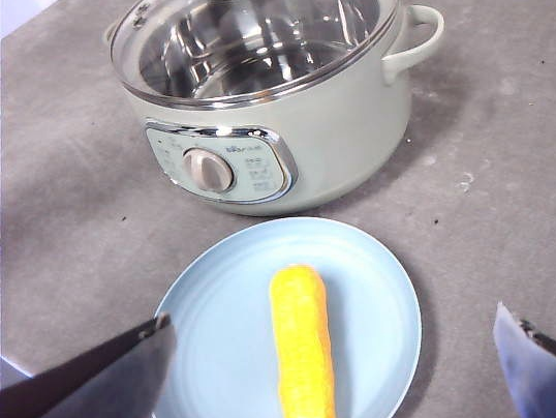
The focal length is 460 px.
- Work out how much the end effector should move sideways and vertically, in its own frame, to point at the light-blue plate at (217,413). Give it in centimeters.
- left by 8.4 cm / down by 15.9 cm
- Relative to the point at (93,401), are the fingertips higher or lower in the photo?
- higher
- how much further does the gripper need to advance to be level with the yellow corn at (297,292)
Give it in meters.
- 0.176 m
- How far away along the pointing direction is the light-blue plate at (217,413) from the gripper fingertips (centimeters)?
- 14.3 cm
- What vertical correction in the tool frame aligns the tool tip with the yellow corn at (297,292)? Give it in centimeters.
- down by 8.3 cm
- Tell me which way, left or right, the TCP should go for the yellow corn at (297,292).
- left
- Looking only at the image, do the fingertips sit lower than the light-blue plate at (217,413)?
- no
